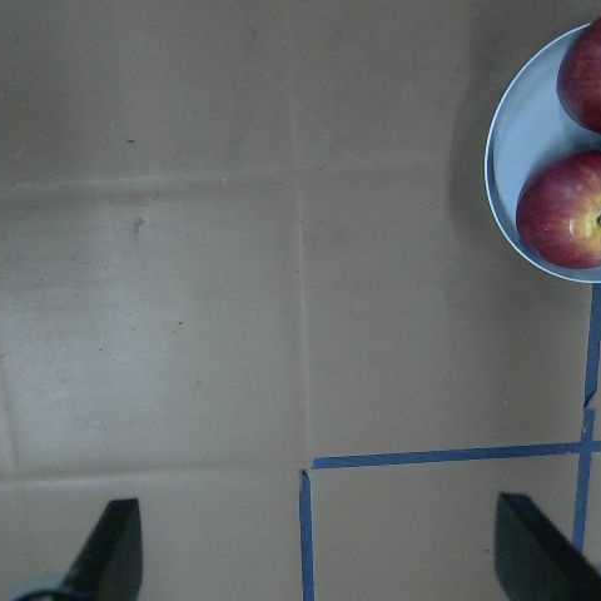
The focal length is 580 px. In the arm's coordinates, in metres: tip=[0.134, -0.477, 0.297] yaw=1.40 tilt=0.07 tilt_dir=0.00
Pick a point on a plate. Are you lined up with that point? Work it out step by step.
Plate: at (532, 132)
Where the gripper would land: (285, 311)
Gap right in the image ≈ 0.180 m
Gap up in the image ≈ 0.131 m
Image right, in the arm's axes = (cos(yaw), sin(yaw)) = (cos(1.40), sin(1.40)) = (0.170, 0.985)
Image up, in the arm's axes = (-sin(yaw), cos(yaw)) = (-0.985, 0.170)
Move = gap right × image right + gap up × image up = 0.180 × (0.170, 0.985) + 0.131 × (-0.985, 0.170) = (-0.098, 0.200) m
Goal = tip + move = (0.134, -0.477) + (-0.098, 0.200) = (0.036, -0.277) m
Length of the move = √((-0.098)² + 0.200²) = 0.223 m
Lined up (within 0.02 m)? 0.223 ≥ 0.02, so no
